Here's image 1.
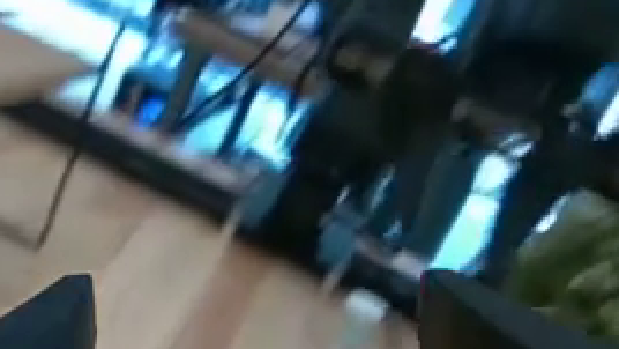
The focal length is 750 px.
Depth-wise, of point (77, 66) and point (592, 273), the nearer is point (77, 66).
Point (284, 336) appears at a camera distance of 58.6 centimeters.
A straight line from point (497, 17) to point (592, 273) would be 22.0 centimeters long.
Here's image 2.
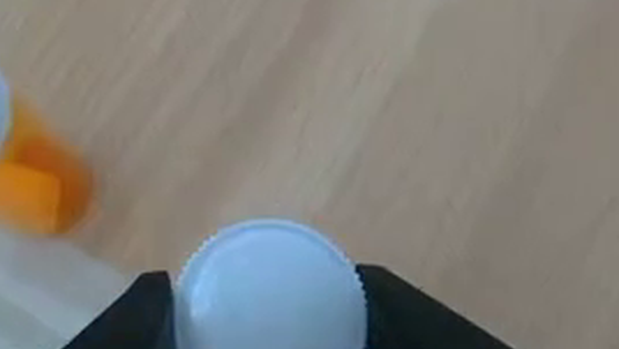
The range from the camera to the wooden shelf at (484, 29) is 16.9 centimeters.
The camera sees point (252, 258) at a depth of 10.0 centimeters.
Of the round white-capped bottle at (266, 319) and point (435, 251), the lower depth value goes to the round white-capped bottle at (266, 319).
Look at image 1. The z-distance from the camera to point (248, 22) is 237.1 centimeters.
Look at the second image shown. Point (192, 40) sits 16.8 centimeters from the camera.
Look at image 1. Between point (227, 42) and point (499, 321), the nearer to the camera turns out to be point (499, 321).
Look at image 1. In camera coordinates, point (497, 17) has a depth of 40.0 centimeters.
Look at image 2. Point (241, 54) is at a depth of 16.8 centimeters.
